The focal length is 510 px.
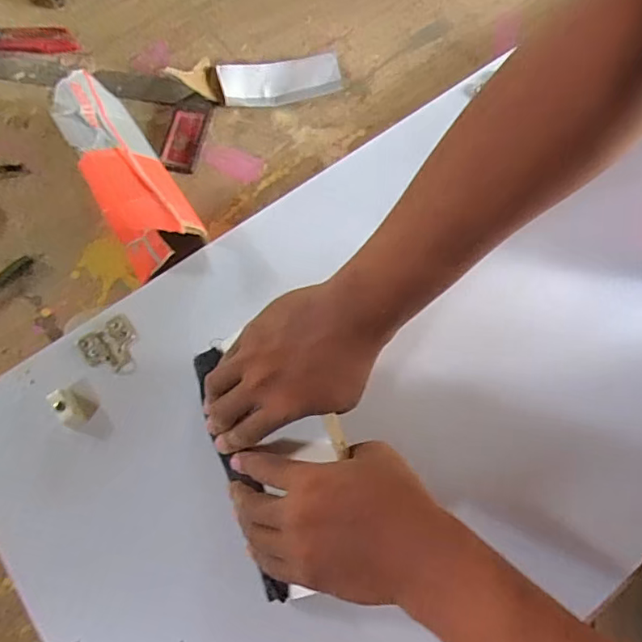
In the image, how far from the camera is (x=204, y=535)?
45.2 cm

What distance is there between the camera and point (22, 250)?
0.550m

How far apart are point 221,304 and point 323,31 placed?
1.296ft

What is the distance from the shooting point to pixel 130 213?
47.3 centimetres

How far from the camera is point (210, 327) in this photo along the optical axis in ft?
1.668

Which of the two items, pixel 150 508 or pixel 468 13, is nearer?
pixel 150 508

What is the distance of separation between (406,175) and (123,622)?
484 millimetres

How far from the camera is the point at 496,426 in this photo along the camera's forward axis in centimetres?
47.7

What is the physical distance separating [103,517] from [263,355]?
216 millimetres

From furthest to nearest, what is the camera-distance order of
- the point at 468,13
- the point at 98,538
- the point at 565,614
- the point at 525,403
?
the point at 468,13, the point at 525,403, the point at 98,538, the point at 565,614

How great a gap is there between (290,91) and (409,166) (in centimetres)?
18.1

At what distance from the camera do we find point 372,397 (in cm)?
46.7

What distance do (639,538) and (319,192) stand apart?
16.90 inches

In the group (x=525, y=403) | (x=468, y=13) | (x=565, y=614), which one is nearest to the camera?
(x=565, y=614)

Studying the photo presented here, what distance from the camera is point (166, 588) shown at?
0.427 metres

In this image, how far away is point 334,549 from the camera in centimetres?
32.4

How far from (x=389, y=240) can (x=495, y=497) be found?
25.9cm

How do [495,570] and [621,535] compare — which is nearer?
[495,570]

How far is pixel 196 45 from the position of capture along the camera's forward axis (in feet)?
2.135

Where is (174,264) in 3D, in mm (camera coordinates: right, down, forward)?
(-147, -56, 516)

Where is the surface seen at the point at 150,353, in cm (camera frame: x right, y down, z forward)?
(-16.3, 3.1, 49.2)

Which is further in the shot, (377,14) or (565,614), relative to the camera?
(377,14)

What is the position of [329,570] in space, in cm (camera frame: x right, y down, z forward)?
(0.5, 15.8, 32.7)
